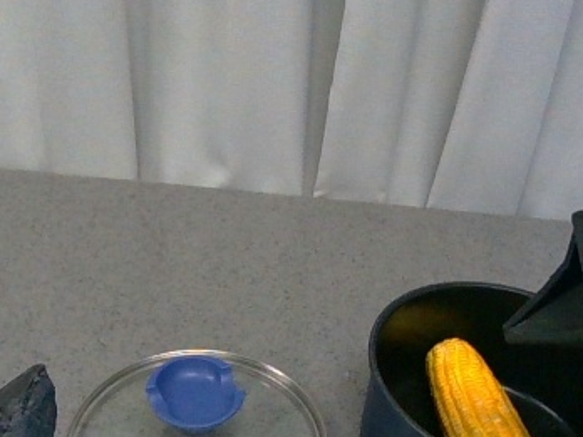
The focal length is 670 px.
### What's the range from the camera to pixel (134, 380)?
47.1 centimetres.

### Depth check: which is nearer the camera, pixel (123, 178) or pixel (426, 312)?
Pixel (426, 312).

### Give me the range from the camera to pixel (490, 149).
70.6 centimetres.

### What distance is there between pixel (290, 223) and pixel (438, 186)?
16.9 centimetres.

### please estimate depth for pixel (438, 186)
73.6 centimetres.

